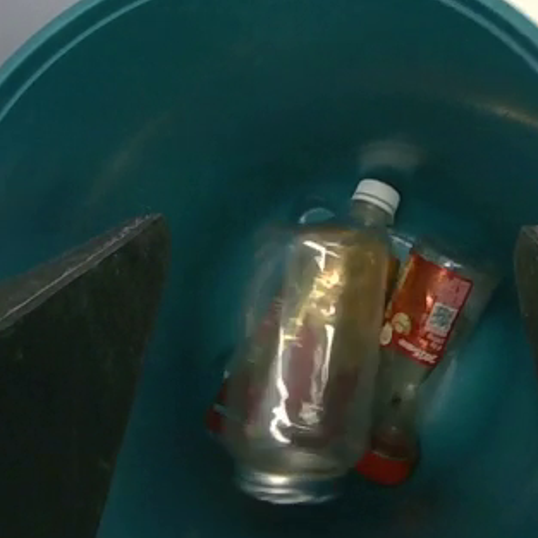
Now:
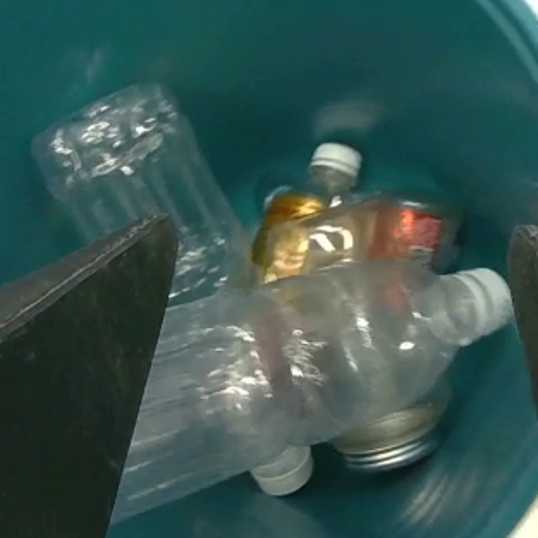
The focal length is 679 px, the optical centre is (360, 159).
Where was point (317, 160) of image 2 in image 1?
[359, 194]
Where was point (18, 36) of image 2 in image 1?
[108, 60]
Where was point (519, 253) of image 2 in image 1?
on the gripper
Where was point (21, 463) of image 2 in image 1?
on the gripper
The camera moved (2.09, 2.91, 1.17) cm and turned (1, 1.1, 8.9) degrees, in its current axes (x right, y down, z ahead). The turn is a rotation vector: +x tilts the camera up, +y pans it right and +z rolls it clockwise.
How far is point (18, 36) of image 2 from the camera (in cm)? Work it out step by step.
Same point in image 1: (108, 60)
Lens distortion: small
Without the rotation = (108, 60) rotated by (-1, -1.1, -8.9) degrees = (82, 113)
Disparity in y = 113 - 36 = 77 px
Pixels from centre = 113 - 159 = -46 px
Depth = (focal length * move down - pixels from centre * move ahead) / disparity = (679 * 2.91 - (-46) * 1.17) / 77 = (1975.89 - (-53.82)) / 77 = 2029.71 / 77 = 26.4 cm
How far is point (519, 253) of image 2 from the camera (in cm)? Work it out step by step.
Same point in image 1: it moves with the camera, so can't triangulate
Estimated depth ≈ 14.1 cm
